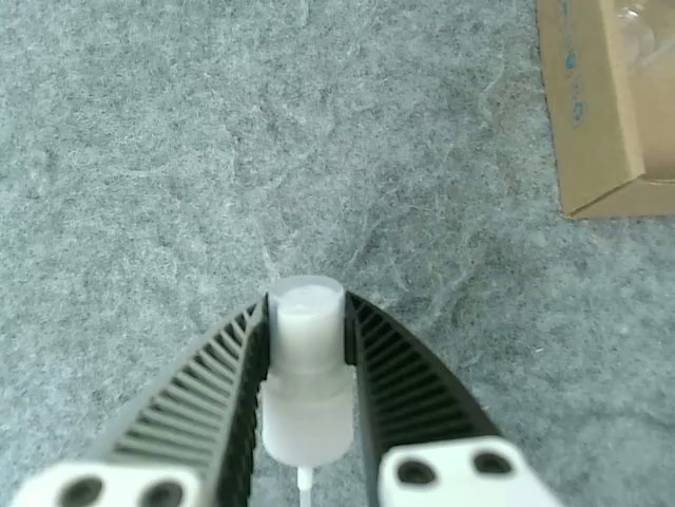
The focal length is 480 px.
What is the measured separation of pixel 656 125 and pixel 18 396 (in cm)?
30.4

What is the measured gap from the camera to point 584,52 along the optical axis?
182 mm

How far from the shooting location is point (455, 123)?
21.0 centimetres

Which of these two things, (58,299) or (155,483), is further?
(58,299)

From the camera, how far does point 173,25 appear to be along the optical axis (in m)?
0.230

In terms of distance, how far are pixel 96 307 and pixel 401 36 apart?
0.184 metres

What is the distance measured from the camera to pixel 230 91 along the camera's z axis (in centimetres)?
22.1

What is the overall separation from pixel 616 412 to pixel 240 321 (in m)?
0.155

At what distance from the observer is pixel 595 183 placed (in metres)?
0.176

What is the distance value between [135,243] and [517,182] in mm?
169

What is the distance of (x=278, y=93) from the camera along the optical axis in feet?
0.722

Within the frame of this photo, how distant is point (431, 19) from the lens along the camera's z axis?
0.721 feet

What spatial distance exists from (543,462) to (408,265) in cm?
9.1

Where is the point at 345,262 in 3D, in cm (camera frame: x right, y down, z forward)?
(0.4, 0.2, 20.3)

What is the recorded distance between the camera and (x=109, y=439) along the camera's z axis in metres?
0.083

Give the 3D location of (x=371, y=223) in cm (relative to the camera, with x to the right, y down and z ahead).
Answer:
(1.5, -1.5, 20.5)

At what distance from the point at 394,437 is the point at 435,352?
11.4 cm

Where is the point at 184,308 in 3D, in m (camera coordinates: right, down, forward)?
(-0.066, 0.022, 0.207)

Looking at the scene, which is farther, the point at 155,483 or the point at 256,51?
the point at 256,51

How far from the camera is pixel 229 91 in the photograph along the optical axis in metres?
0.221
